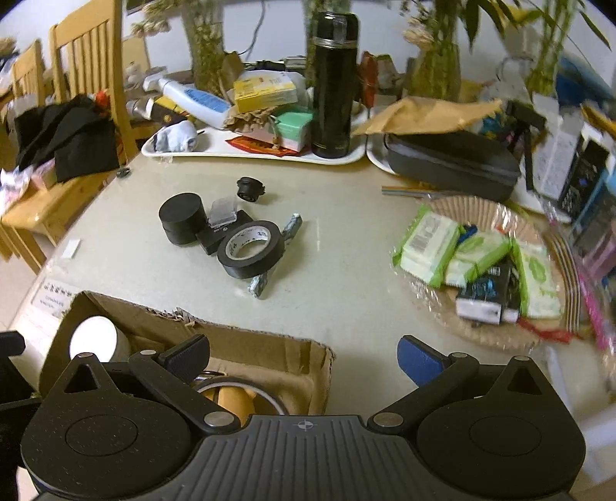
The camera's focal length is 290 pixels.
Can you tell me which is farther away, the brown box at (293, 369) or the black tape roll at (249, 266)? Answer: the black tape roll
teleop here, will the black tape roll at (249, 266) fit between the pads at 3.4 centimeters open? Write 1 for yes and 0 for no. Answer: 0
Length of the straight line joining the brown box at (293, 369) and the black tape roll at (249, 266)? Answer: around 11 centimeters
